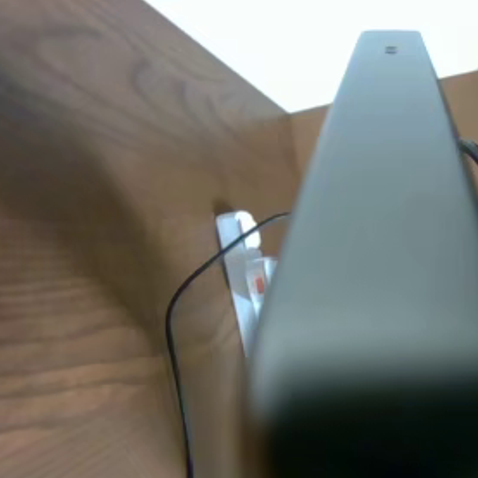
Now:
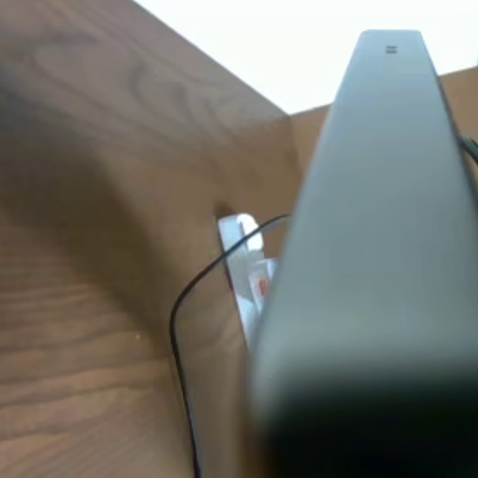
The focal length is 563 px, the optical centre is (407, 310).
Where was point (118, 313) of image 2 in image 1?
[114, 308]
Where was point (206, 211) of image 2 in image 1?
[204, 208]
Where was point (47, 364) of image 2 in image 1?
[42, 358]
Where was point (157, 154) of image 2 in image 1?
[157, 150]
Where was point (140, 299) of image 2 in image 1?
[136, 295]
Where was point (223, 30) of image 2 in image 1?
[225, 27]
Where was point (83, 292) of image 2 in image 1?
[80, 286]
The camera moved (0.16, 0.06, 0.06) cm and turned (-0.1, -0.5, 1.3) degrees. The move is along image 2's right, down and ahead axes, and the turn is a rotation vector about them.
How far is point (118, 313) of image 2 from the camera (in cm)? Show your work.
Match in image 1: (114, 308)
Lens distortion: small
With the camera's turn undone = (114, 308) rotated by (0.1, 0.5, -1.3) degrees = (120, 314)
Disparity in x = 120 - 118 = 2 px, too small to triangulate
Depth by eye: about 42.0 cm
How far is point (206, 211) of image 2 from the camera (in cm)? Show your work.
Match in image 1: (204, 208)
Lens distortion: small
With the camera's turn undone = (204, 208) rotated by (0.1, 0.5, -1.3) degrees = (207, 212)
Disparity in x = 207 - 206 = 1 px, too small to triangulate
Depth by eye: about 61.6 cm
